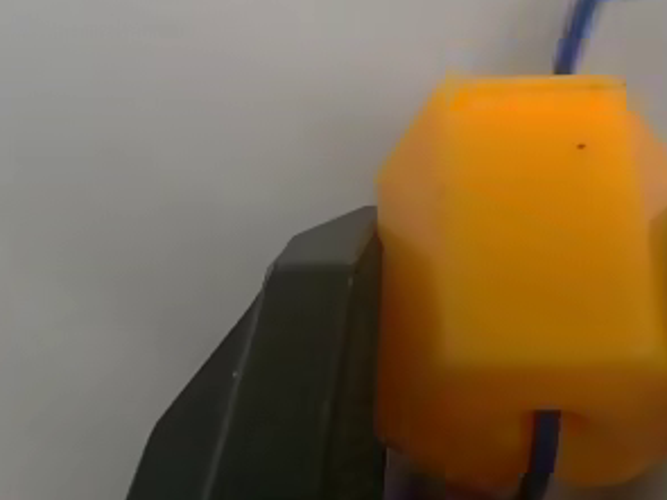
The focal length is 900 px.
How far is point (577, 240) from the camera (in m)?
0.080
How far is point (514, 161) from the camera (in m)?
0.084
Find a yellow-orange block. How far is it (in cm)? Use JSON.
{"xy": [532, 292], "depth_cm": 7.8}
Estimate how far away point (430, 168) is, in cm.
8.6
